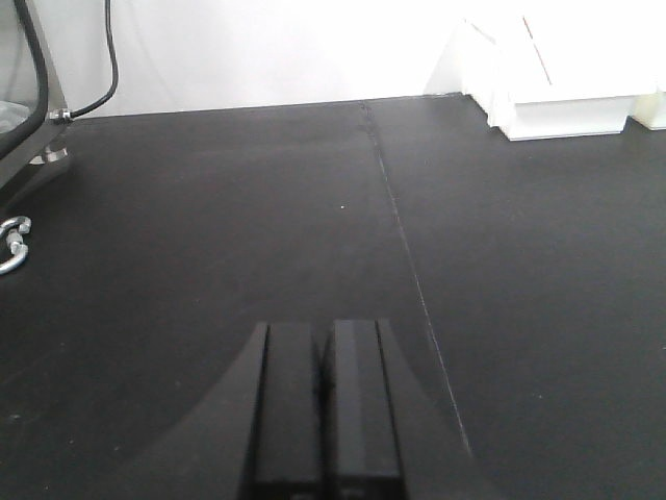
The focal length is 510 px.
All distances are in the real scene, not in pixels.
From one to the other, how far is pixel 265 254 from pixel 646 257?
300mm

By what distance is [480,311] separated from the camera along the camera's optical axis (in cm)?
35.7

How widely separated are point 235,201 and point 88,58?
1.301 ft

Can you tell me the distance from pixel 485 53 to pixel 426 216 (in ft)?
0.971

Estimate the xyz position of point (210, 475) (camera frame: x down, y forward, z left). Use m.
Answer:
(0.033, 0.067, 0.014)

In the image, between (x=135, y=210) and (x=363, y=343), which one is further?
(x=135, y=210)

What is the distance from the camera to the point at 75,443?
285mm

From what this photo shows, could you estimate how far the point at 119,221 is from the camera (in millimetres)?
502

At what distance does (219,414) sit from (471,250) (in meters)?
0.365

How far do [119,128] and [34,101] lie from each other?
0.117 metres

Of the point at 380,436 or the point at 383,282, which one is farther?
the point at 383,282

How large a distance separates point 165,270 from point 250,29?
44.1cm

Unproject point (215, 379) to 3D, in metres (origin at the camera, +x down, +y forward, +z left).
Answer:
(0.096, 0.321, 0.066)

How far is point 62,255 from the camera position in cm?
45.4

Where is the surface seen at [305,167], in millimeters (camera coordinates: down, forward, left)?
(-67, 585, 18)

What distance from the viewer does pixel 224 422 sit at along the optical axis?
80mm

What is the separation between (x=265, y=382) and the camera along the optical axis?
0.300ft

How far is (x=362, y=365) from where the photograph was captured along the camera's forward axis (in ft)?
0.310

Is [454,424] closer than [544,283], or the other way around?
[454,424]

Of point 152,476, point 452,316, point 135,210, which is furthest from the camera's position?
point 135,210

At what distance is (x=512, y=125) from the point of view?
0.591 metres

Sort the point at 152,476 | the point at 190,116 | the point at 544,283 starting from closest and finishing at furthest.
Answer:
1. the point at 152,476
2. the point at 544,283
3. the point at 190,116

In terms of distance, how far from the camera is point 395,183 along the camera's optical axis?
20.99 inches
